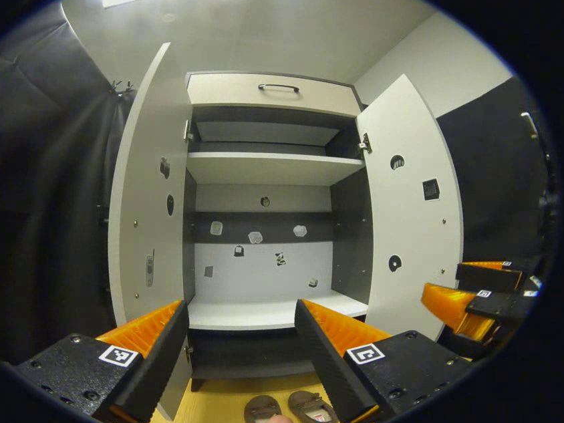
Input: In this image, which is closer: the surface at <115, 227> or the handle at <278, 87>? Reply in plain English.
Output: I'd say the surface at <115, 227>.
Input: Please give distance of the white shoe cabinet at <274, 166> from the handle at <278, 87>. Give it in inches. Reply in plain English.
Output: Somewhere around 10.5in.
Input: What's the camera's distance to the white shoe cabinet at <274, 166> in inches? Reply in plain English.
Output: It's about 22.0in away.
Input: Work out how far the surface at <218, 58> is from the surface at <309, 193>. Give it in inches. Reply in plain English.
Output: My estimate is 63.9in.
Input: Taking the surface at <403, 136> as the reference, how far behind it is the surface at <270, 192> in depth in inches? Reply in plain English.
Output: About 13.8in.
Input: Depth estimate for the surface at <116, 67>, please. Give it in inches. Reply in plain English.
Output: Roughly 31.9in from the viewpoint.
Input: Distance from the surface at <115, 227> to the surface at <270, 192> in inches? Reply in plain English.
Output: My estimate is 23.1in.
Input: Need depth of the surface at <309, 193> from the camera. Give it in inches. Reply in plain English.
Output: Maybe 29.9in.
